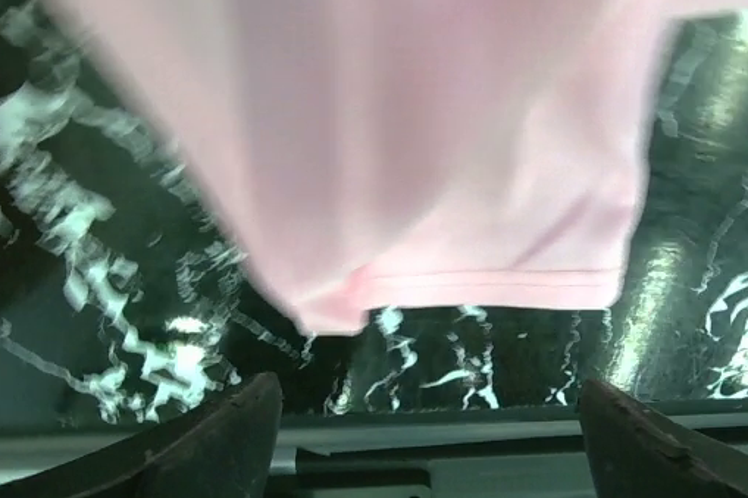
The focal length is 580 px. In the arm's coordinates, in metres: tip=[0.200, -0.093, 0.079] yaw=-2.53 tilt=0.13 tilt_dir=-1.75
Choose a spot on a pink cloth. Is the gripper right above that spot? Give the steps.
Pink cloth: at (412, 128)
Going straight down, the gripper lands at: (416, 229)
Gap right in the image ~ -0.001 m
Gap up in the image ~ 0.037 m
Image right, in the arm's axes = (cos(yaw), sin(yaw)) = (cos(-2.53), sin(-2.53)) = (-0.819, -0.574)
Image up, in the arm's axes = (-sin(yaw), cos(yaw)) = (0.574, -0.819)
Move = gap right * image right + gap up * image up = -0.001 * (-0.819, -0.574) + 0.037 * (0.574, -0.819) = (0.022, -0.030) m
New position = tip + move = (0.200, -0.093) + (0.022, -0.030) = (0.222, -0.123) m
Length of the move = sqrt(0.022**2 + (-0.030)**2) = 0.037 m
Lined up (within 0.02 m)? 0.037 >= 0.02, so no
